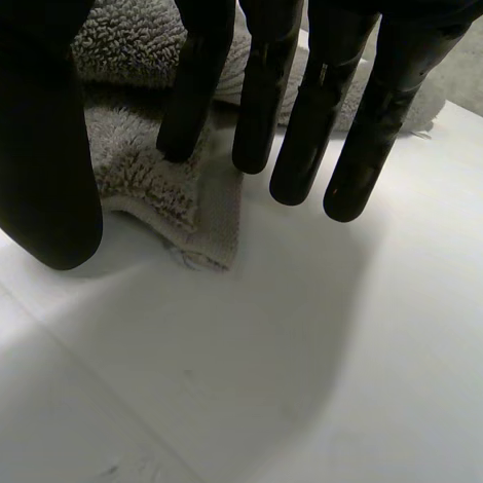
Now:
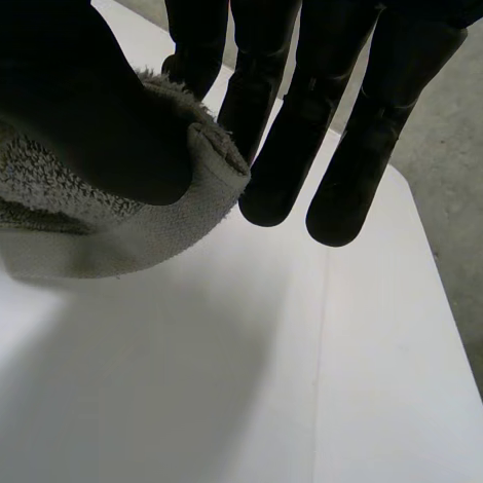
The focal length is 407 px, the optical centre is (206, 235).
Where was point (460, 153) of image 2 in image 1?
out of view
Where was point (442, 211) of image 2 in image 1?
out of view
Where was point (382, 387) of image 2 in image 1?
out of view
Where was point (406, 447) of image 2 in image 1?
out of view
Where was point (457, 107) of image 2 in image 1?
out of view
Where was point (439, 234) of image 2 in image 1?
out of view
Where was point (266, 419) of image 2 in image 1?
out of view
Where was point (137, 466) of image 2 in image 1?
out of view
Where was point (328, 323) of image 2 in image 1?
out of view
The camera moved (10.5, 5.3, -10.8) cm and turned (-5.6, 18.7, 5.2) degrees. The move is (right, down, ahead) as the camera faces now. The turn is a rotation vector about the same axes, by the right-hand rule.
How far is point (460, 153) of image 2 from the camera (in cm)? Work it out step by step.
In image 1: out of view, so can't triangulate
Depth by eye ≈ 61.2 cm
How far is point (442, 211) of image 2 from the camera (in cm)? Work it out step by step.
In image 1: out of view, so can't triangulate
Depth by eye ≈ 66.2 cm
